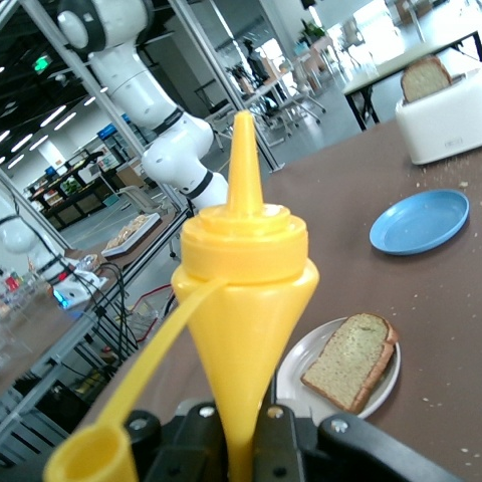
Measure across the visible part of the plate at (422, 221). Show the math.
Real size ≈ 19.2 cm
Edge pixels: (374, 245), (467, 199)
Apparent size = √((467 - 374)² + (245 - 199)²) = 104 px
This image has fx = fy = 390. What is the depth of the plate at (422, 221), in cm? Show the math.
Depth = focal length · real size / apparent size = 390 · 19.2 / 104 = 72.0 cm
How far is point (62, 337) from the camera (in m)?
1.42
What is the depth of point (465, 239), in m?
0.68
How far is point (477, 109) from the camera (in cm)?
85.9
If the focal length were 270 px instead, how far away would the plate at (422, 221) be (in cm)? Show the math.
Depth = focal length · real size / apparent size = 270 · 19.2 / 104 = 49.8 cm
